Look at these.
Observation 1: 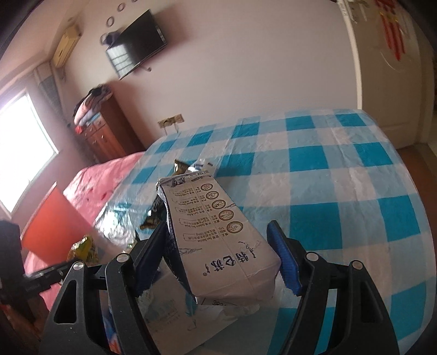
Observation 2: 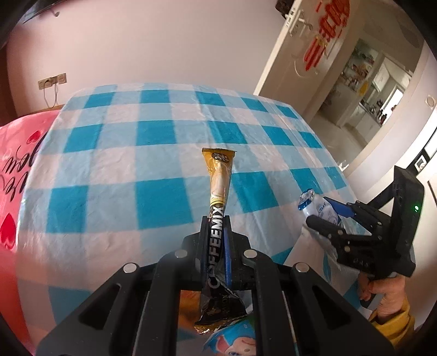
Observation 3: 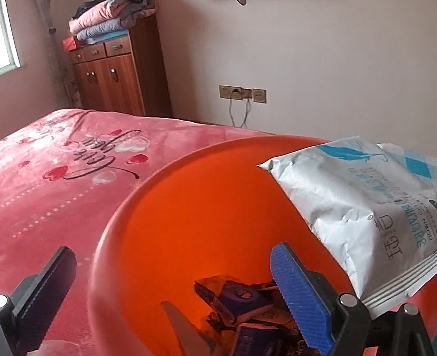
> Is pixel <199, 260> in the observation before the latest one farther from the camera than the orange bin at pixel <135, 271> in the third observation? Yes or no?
no
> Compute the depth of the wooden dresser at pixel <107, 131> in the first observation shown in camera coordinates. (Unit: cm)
about 164.2cm
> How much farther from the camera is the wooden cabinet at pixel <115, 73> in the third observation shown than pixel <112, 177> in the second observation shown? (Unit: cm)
154.0cm
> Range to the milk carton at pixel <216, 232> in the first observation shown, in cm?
about 10.0cm
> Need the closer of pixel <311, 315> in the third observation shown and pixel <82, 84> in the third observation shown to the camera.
pixel <311, 315> in the third observation shown
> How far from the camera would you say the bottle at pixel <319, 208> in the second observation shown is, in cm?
about 19.0cm
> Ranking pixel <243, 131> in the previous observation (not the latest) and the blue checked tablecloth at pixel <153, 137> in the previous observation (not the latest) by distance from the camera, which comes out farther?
pixel <243, 131> in the previous observation (not the latest)
